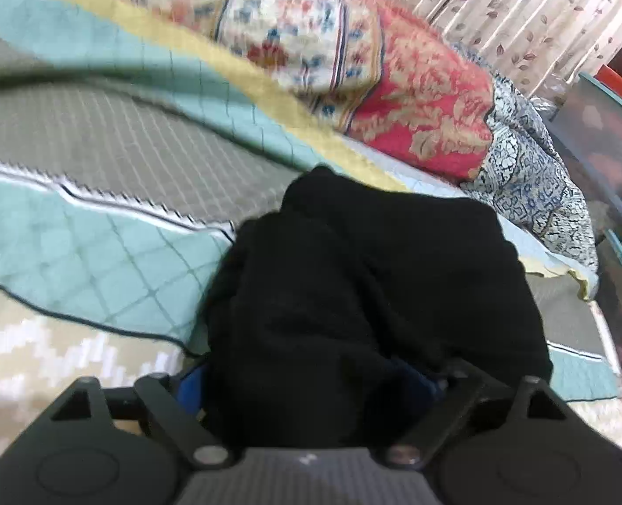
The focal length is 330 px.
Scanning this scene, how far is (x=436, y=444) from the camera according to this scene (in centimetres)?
5.9

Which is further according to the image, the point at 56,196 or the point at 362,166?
the point at 362,166

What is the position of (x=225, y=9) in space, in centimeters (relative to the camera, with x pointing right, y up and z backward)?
(-8.4, 24.7, -25.4)

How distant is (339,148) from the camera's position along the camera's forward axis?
1.022 ft

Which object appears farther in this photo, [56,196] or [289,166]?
[289,166]

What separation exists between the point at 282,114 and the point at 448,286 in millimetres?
232

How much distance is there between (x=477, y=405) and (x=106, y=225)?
0.655 ft

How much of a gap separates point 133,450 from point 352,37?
14.84 inches

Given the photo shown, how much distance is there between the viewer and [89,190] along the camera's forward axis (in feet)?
0.576

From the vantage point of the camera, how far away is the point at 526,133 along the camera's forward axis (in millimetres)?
491

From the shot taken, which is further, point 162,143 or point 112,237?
point 162,143

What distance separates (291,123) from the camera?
0.973 feet

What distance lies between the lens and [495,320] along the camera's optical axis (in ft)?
0.424

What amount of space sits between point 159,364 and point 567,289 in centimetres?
60.8

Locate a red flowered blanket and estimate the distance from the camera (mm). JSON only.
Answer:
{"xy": [423, 111], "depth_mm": 361}

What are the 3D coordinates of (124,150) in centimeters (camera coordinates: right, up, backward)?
(-13.6, 7.8, -20.5)

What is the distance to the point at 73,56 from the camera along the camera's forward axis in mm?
205

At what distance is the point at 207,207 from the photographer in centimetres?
21.2
